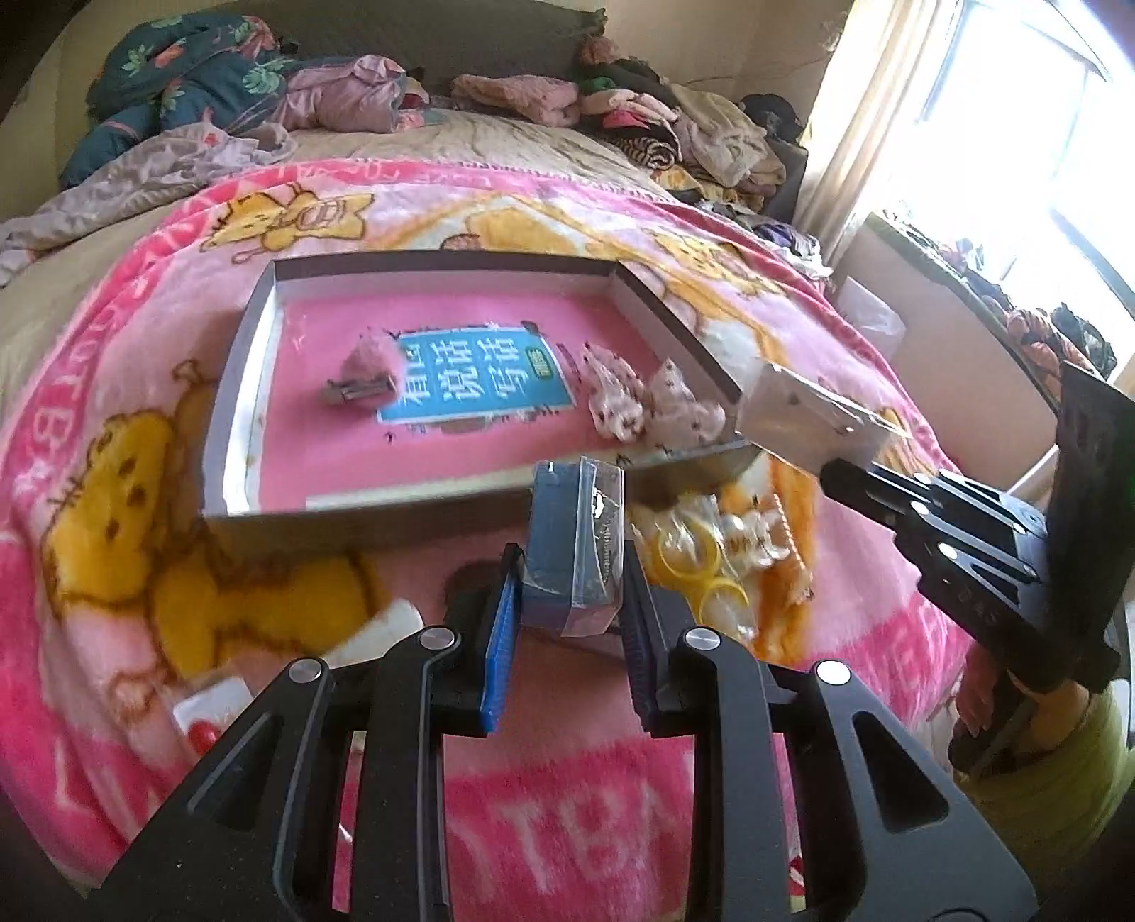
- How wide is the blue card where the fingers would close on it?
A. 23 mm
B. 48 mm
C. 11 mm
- A. 23 mm
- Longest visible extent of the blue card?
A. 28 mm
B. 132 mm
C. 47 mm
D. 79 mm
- C. 47 mm
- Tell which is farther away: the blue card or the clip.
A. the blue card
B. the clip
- B. the clip
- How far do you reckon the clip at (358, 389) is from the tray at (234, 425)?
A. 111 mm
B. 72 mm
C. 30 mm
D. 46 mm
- B. 72 mm
